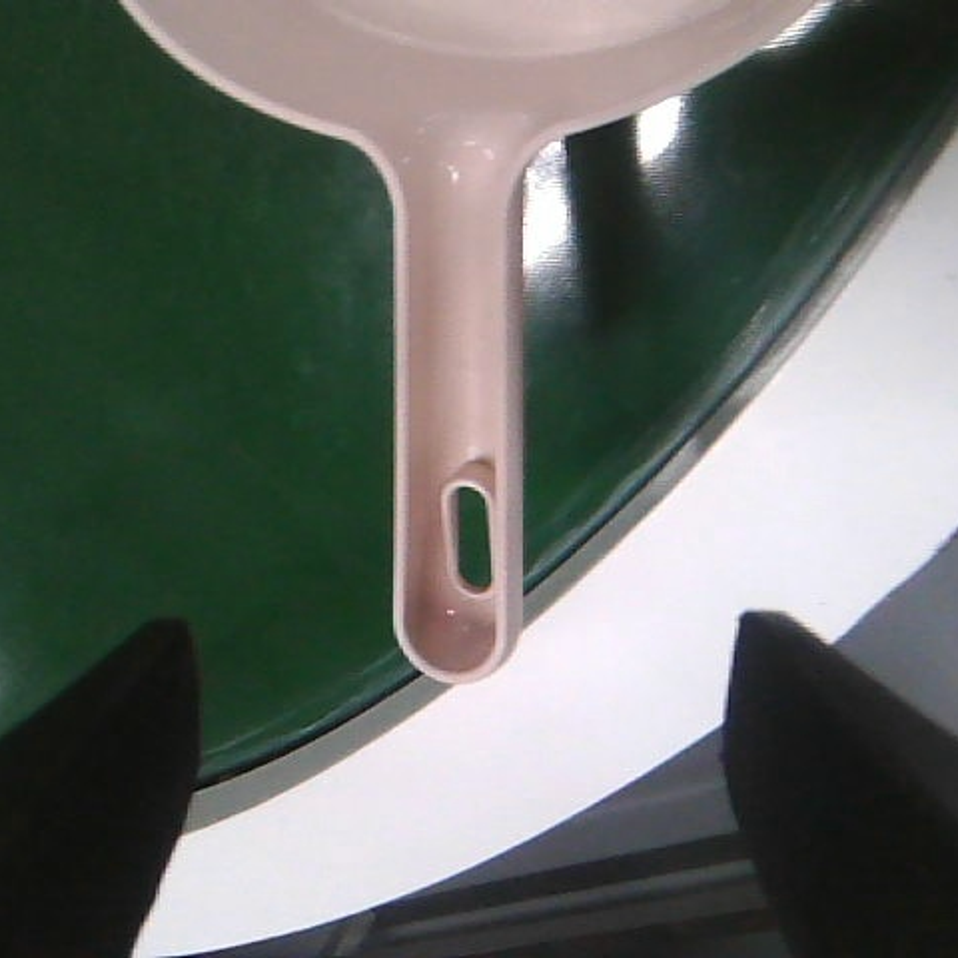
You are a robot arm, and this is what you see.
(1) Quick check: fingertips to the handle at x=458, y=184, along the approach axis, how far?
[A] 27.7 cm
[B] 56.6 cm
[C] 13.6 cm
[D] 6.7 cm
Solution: C
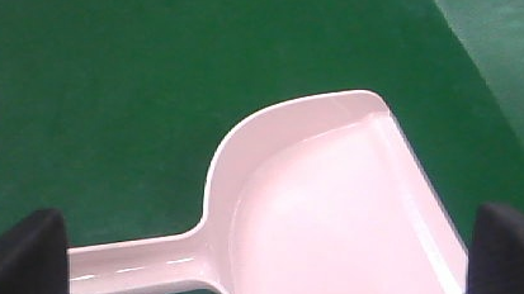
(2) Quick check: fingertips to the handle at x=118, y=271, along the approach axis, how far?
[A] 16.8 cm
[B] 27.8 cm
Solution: A
